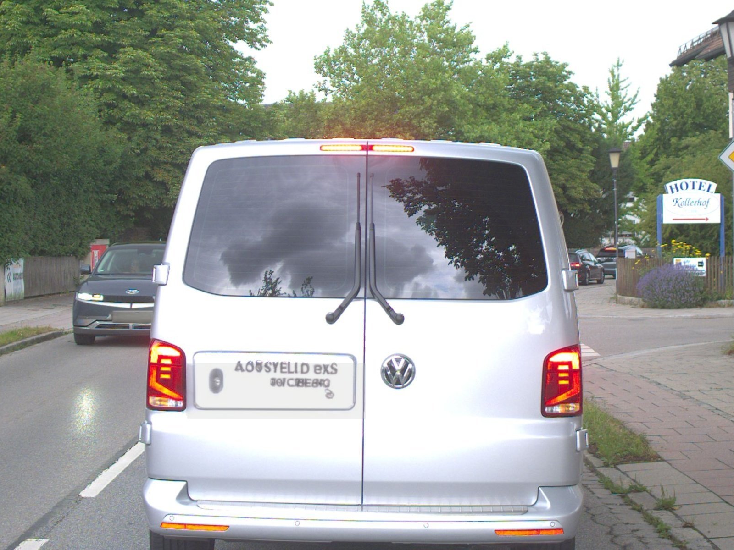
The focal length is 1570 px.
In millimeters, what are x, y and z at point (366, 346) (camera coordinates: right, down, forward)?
(-1, 278, 6138)

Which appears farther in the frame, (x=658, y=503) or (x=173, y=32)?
(x=173, y=32)

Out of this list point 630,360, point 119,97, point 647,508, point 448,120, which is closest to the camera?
point 647,508

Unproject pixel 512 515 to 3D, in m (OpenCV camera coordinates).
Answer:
(0.56, 0.93, 6.10)

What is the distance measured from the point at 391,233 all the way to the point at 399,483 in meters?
0.97

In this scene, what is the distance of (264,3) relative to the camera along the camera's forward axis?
5155cm

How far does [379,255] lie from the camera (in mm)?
6163

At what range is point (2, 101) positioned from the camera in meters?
35.0

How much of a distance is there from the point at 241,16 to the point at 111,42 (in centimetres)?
546

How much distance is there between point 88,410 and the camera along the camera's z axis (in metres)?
14.6

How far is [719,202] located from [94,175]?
17.2 meters

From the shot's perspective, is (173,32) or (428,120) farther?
(428,120)

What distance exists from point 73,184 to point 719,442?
31.7 meters

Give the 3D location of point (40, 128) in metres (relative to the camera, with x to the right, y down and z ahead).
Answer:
(-7.35, -3.29, 35.25)

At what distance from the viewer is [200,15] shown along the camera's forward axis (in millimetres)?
48282

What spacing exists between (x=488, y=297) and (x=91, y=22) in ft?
138

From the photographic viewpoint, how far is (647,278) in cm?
3709

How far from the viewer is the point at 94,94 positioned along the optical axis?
39849mm

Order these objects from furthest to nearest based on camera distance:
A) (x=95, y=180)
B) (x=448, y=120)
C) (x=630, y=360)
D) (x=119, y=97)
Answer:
(x=448, y=120)
(x=119, y=97)
(x=95, y=180)
(x=630, y=360)

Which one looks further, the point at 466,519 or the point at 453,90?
the point at 453,90

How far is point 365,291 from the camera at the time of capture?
20.0ft

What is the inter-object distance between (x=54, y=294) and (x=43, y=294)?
156cm

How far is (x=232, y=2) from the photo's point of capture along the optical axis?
173 ft
